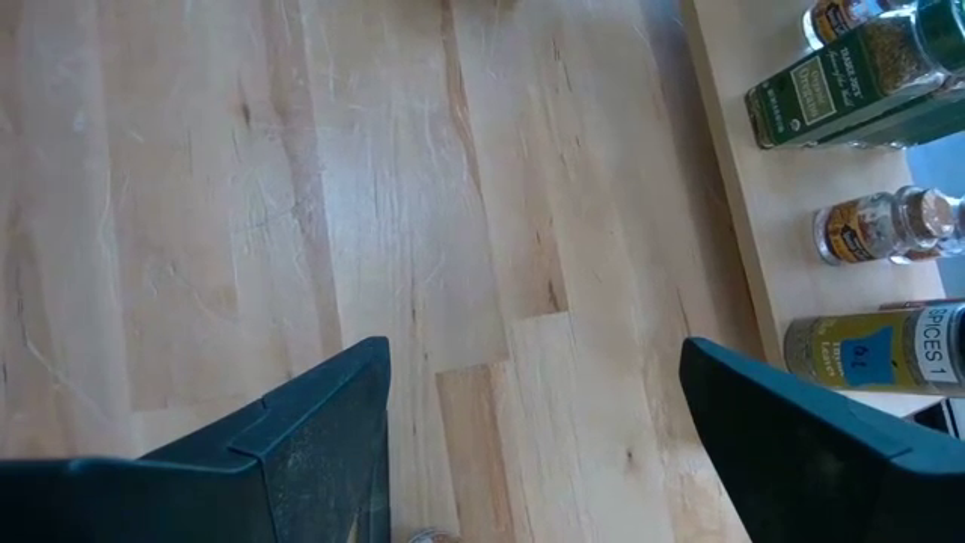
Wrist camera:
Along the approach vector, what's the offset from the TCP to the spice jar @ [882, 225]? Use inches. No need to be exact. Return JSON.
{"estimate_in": 7}
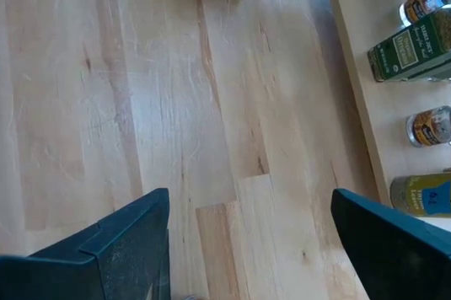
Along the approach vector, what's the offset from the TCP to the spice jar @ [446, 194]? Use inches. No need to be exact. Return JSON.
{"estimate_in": 5}
